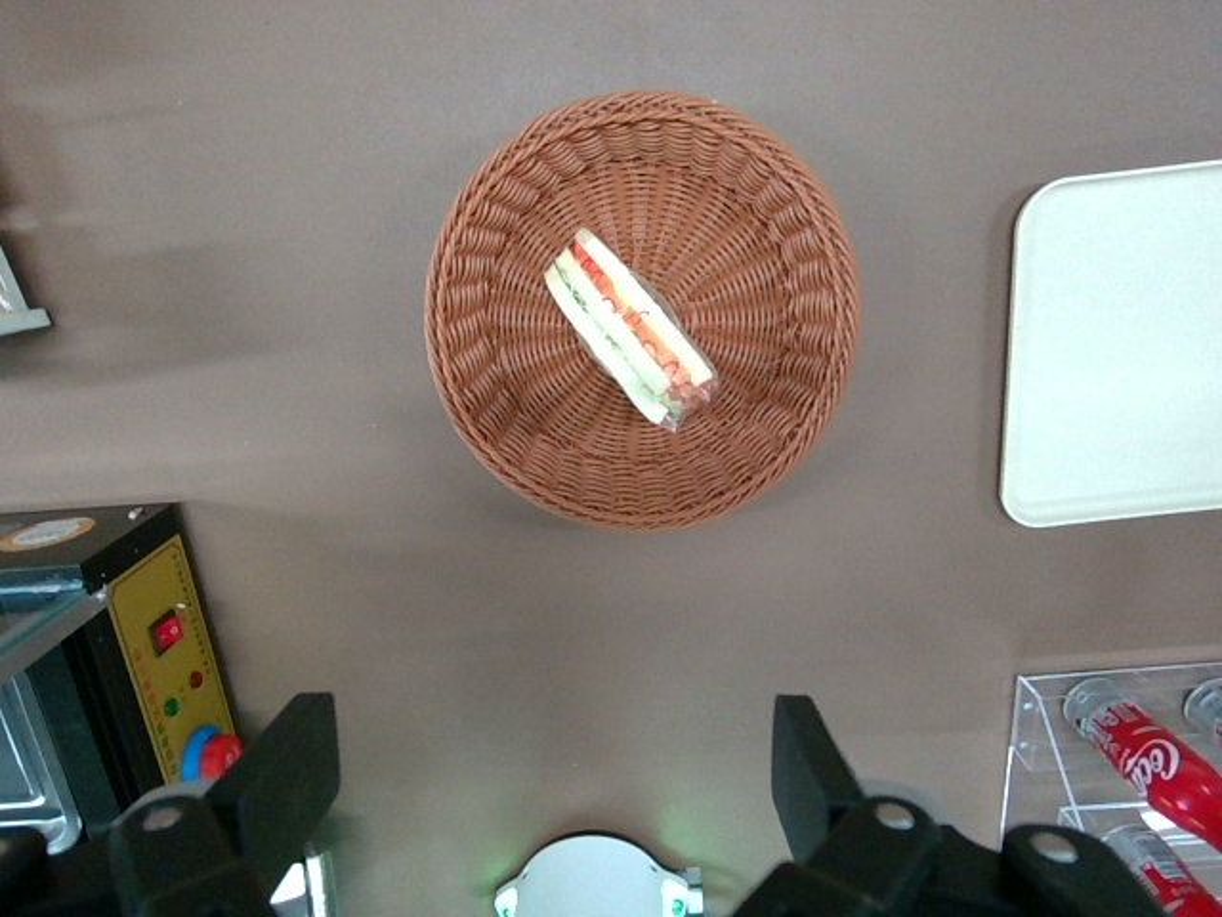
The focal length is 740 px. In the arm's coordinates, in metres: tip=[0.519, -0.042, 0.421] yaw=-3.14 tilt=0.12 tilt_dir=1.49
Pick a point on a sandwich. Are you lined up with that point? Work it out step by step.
Sandwich: at (631, 329)
Going straight down, the gripper lands at: (602, 382)
Offset right in the image ~ 0.020 m
Offset up in the image ~ 0.047 m
Image right, in the arm's axes = (cos(yaw), sin(yaw)) = (cos(-3.14), sin(-3.14)) = (-1.000, -0.002)
Image up, in the arm's axes = (-sin(yaw), cos(yaw)) = (0.002, -1.000)
Move = offset right * image right + offset up * image up = 0.020 * (-1.000, -0.002) + 0.047 * (0.002, -1.000) = (-0.020, -0.047) m
New position = tip + move = (0.519, -0.042) + (-0.020, -0.047) = (0.499, -0.089) m
Distance to move = sqrt((-0.020)**2 + (-0.047)**2) = 0.051 m
Lined up (within 0.02 m)? 0.051 >= 0.02, so no
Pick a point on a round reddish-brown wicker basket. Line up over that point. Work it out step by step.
Round reddish-brown wicker basket: at (497, 383)
Going straight down, the gripper lands at: (602, 382)
Offset right in the image ~ -0.078 m
Offset up in the image ~ 0.001 m
Image right, in the arm's axes = (cos(yaw), sin(yaw)) = (cos(-3.14), sin(-3.14)) = (-1.000, -0.002)
Image up, in the arm's axes = (-sin(yaw), cos(yaw)) = (0.002, -1.000)
Move = offset right * image right + offset up * image up = -0.078 * (-1.000, -0.002) + 0.001 * (0.002, -1.000) = (0.078, -0.001) m
New position = tip + move = (0.519, -0.042) + (0.078, -0.001) = (0.597, -0.043) m
Distance to move = sqrt(0.078**2 + (-0.001)**2) = 0.078 m
Lined up already (within 0.02 m)? 0.078 >= 0.02, so no
